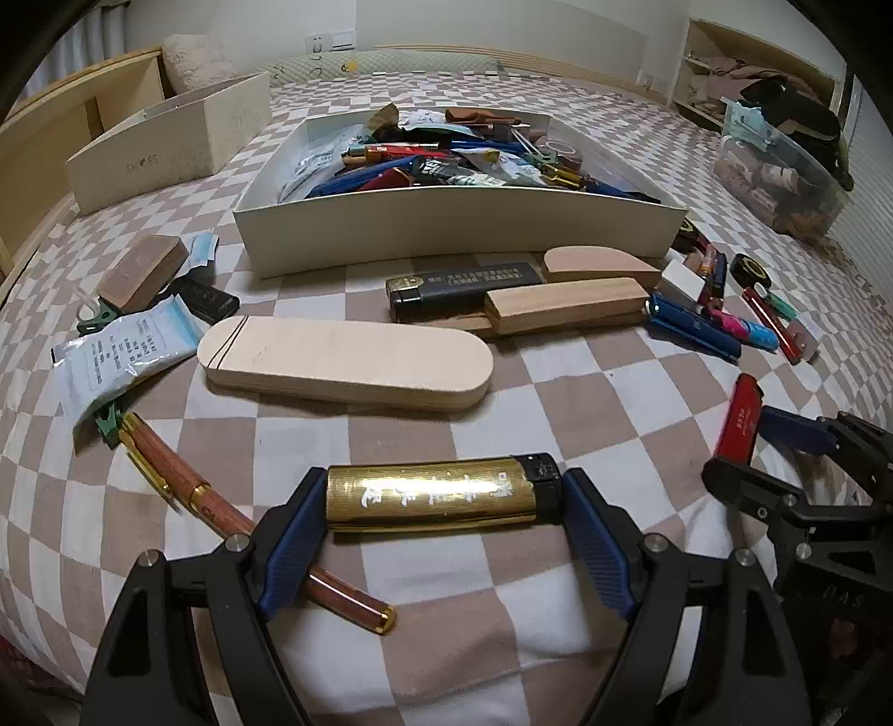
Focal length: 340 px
the gold lighter at pixel x=441, y=498 est. width: 0.023 m
far object the checked bedspread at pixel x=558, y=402 vs the wooden pen: the checked bedspread
deeper of the gold lighter at pixel x=441, y=498 and the long wooden case: the long wooden case
